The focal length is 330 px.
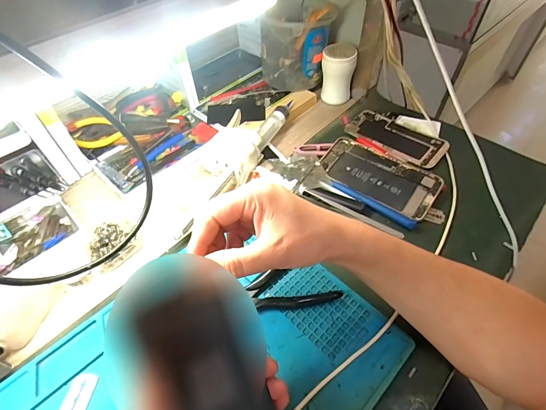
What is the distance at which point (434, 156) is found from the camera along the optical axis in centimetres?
46.5

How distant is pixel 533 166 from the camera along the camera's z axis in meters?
0.43

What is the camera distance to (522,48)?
1.75 metres

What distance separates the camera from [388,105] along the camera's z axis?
21.77 inches

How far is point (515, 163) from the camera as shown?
1.403ft

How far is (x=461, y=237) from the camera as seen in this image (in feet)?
1.26

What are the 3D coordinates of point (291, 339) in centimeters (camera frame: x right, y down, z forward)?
(1.8, 13.1, 31.8)

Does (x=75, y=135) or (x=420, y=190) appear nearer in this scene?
(x=420, y=190)

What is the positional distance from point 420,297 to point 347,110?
0.36m

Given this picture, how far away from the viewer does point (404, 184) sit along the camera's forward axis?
43.1cm

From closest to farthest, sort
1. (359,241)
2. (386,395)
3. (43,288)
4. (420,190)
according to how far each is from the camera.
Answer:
1. (359,241)
2. (386,395)
3. (43,288)
4. (420,190)

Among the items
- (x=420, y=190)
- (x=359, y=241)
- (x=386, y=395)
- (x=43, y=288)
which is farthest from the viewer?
(x=420, y=190)

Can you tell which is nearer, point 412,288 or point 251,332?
point 412,288

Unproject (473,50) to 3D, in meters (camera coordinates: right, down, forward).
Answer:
(0.624, -0.479, 1.013)

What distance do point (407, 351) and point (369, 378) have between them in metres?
0.05

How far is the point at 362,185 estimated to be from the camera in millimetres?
436

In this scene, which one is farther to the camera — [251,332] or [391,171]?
[391,171]

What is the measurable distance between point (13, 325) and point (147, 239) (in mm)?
155

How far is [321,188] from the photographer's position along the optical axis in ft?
1.41

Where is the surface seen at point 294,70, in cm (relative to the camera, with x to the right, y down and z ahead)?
(3.6, -22.0, 53.6)

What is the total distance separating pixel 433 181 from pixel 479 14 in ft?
2.50

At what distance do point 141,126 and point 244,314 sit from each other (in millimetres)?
327

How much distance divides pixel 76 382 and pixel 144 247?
5.93 inches
